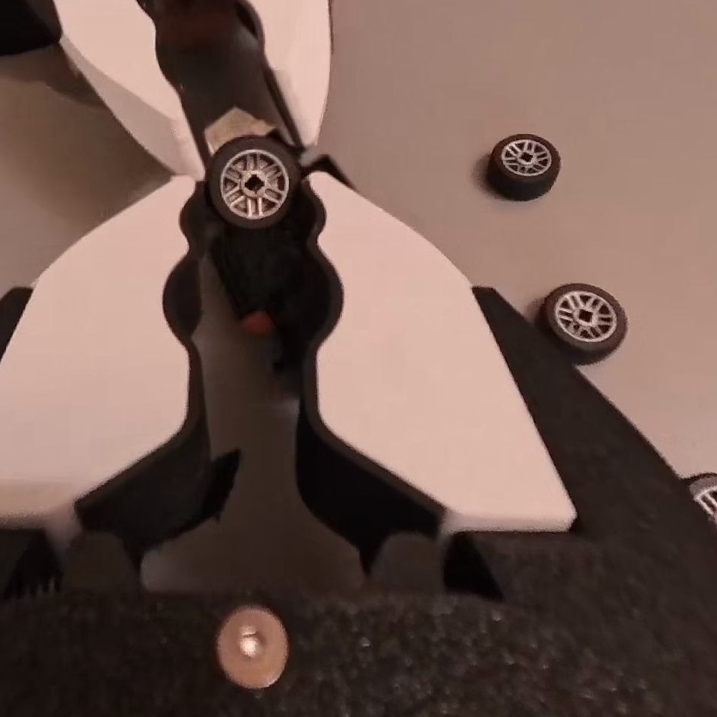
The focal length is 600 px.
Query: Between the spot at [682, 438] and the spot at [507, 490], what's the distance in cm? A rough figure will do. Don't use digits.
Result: Twelve centimetres.
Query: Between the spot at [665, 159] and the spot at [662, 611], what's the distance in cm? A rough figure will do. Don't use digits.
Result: Eighteen centimetres.
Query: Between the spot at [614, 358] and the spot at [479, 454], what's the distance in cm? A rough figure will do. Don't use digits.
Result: Twelve centimetres.
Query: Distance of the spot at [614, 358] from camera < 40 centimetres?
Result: Yes.
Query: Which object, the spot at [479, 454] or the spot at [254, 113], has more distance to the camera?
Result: The spot at [254, 113].
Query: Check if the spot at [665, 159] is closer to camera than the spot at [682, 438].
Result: No.
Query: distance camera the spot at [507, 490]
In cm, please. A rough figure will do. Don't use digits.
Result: Seven centimetres.
